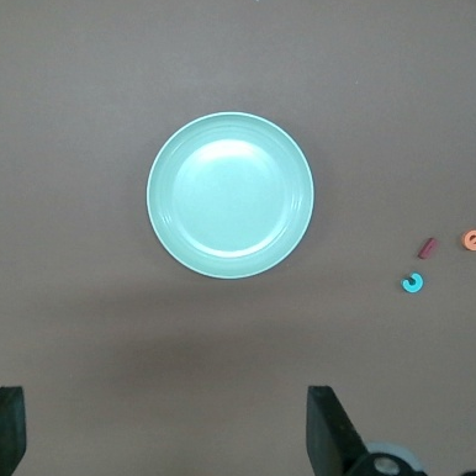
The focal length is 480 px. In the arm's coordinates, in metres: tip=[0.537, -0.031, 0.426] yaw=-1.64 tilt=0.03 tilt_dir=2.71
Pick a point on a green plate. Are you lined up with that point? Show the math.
Green plate: pixel (231, 185)
Going straight down, the gripper lands at: (193, 226)
Error right in the image ≈ 0.048 m
Error up in the image ≈ 0.049 m
Image right, in the arm's axes = (cos(yaw), sin(yaw)) = (cos(-1.64), sin(-1.64)) = (-0.069, -0.998)
Image up, in the arm's axes = (-sin(yaw), cos(yaw)) = (0.998, -0.069)
Move = error right × image right + error up × image up = 0.048 × (-0.069, -0.998) + 0.049 × (0.998, -0.069) = (0.046, -0.051) m
Target = tip + move = (0.537, -0.031) + (0.046, -0.051) = (0.583, -0.082) m
Length of the move = √(0.046² + (-0.051)²) = 0.069 m
Lined up (within 0.02 m)? 0.069 ≥ 0.02, so no
